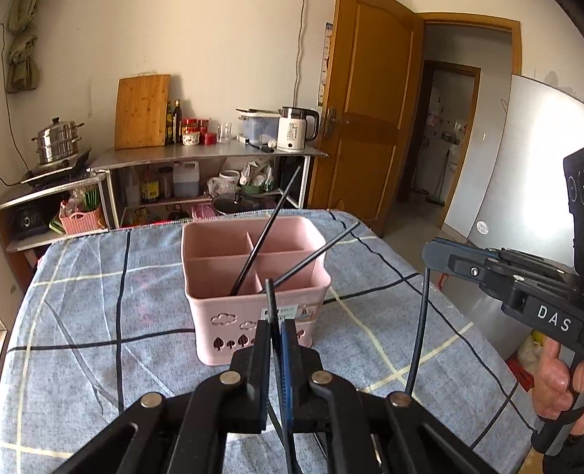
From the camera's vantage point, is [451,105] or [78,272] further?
[451,105]

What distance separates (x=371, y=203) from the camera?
187.9cm

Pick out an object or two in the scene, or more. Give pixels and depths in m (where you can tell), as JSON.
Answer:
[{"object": "upright wooden chopping board", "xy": [143, 111], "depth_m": 1.136}, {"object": "thin black chopstick", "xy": [271, 304], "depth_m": 0.134}, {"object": "brown wooden door", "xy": [369, 117], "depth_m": 1.474}, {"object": "stacked steel steamer pot", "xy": [58, 140]}, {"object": "white electric kettle", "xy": [296, 128], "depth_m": 1.212}]

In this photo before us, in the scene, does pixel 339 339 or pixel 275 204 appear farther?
pixel 275 204

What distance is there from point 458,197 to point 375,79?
5.931ft

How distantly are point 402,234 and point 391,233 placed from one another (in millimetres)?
144

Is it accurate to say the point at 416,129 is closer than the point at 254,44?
No

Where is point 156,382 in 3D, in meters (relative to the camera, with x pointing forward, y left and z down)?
(0.223, 0.151, 0.161)

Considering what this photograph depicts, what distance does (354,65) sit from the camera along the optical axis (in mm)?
1238

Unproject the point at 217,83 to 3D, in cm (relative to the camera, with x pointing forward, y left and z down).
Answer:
(130.0, 42.9, -94.9)

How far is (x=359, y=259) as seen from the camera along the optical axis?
0.50m

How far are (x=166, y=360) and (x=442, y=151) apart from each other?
423.5 cm

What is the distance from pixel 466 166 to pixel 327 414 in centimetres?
302.3

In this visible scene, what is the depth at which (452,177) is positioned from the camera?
11.124ft

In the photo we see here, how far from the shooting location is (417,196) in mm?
3373

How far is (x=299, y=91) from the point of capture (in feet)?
5.09

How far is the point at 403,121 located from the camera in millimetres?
1611

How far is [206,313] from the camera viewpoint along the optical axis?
0.734ft
